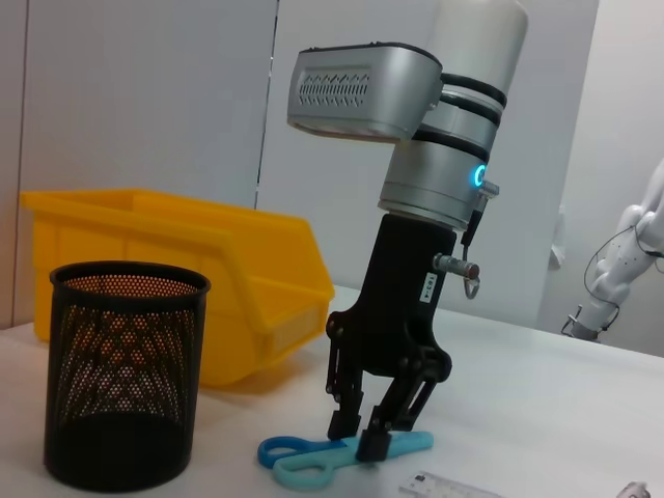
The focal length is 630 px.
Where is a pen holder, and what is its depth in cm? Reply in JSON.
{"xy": [125, 374], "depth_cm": 32.0}
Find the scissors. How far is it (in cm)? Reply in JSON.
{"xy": [311, 462], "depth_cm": 37.3}
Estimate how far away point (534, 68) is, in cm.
76.6
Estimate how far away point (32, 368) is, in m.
0.465
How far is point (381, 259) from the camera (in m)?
0.369
